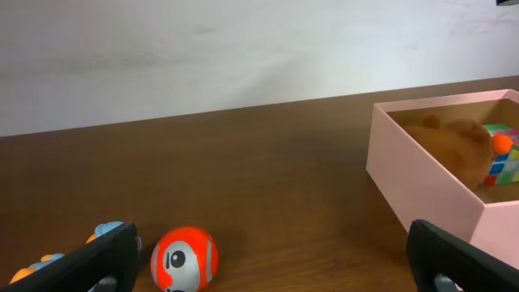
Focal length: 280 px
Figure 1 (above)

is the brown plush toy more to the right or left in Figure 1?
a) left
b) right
b)
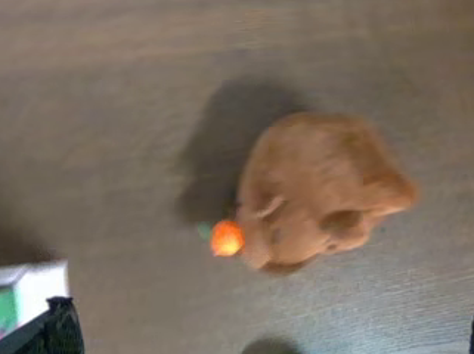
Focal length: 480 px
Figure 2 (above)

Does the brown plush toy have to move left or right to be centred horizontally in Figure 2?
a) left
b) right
a)
